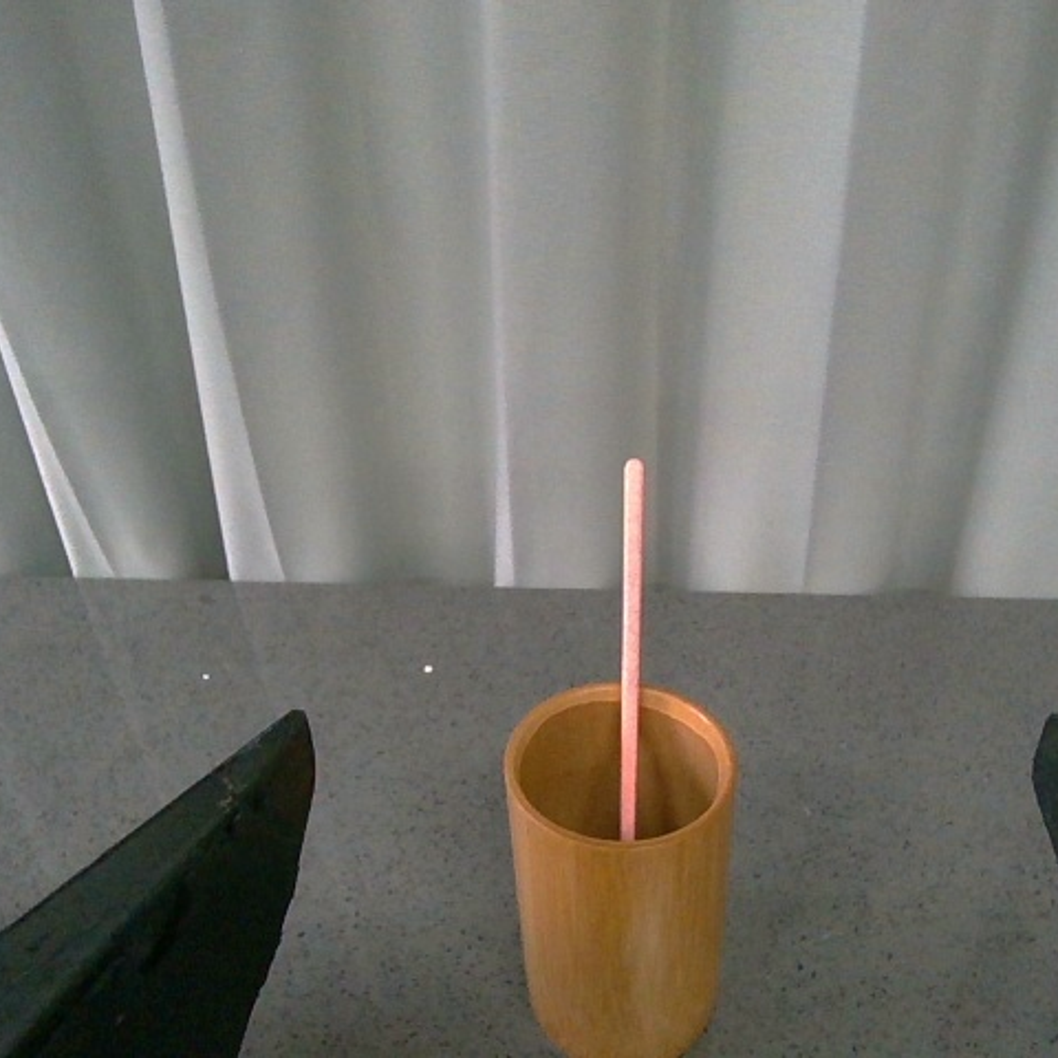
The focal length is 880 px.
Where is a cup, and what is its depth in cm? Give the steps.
Pixel: (620, 915)
Endpoints: (516, 870), (726, 870)
Span in the image = 726 - 516 = 210 px
Actual span ~ 7.4 cm
Depth = focal length * actual span / span in the image = 880 * 7.4 / 210 = 31.0 cm
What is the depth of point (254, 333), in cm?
55.3
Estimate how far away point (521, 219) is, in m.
0.510
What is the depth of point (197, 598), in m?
0.644
